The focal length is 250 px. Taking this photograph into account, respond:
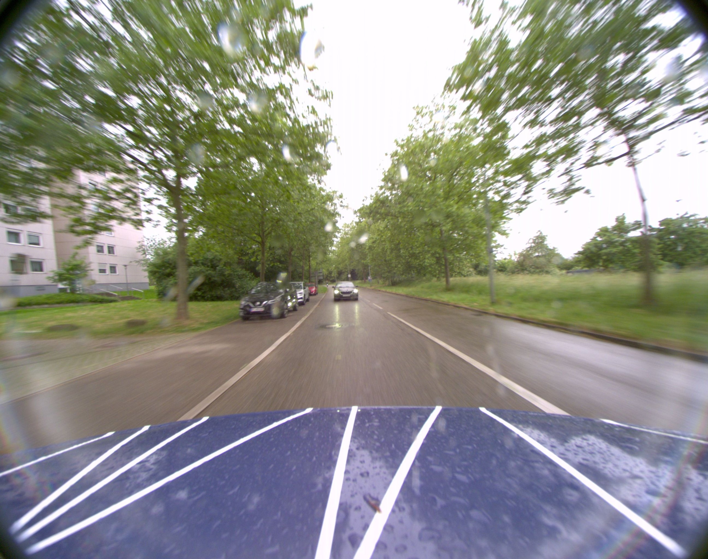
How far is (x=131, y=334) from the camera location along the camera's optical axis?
8.42 meters

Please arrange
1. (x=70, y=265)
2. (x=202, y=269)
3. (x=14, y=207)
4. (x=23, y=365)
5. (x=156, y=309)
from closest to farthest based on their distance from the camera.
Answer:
1. (x=23, y=365)
2. (x=14, y=207)
3. (x=156, y=309)
4. (x=202, y=269)
5. (x=70, y=265)

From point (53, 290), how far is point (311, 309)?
3116 cm

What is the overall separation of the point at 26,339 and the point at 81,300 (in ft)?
73.0

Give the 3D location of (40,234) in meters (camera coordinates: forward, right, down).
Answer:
(25.12, -31.80, -4.81)

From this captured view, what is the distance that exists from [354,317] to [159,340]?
685 cm

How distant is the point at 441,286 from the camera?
72.0ft

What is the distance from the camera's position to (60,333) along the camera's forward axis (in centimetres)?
887

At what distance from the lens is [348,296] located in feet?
61.0

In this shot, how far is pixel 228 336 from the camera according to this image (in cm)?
786

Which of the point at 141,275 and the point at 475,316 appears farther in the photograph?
the point at 141,275

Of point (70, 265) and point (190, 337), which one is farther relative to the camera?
point (70, 265)

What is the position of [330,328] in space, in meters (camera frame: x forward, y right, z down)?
(8.71, -0.89, 1.63)

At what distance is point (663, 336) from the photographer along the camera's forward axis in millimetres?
5241

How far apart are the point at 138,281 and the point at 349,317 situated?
4223cm

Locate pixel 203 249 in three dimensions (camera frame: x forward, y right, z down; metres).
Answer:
(19.30, -11.78, -2.52)

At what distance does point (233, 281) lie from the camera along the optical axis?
74.1 feet

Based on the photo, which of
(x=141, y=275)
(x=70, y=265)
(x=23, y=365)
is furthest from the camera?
(x=141, y=275)

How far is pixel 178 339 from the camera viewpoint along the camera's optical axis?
25.7 ft

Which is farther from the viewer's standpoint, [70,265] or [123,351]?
[70,265]

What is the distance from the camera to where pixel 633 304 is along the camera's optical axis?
749 centimetres

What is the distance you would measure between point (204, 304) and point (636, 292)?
2296 cm

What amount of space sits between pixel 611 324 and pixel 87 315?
2189cm
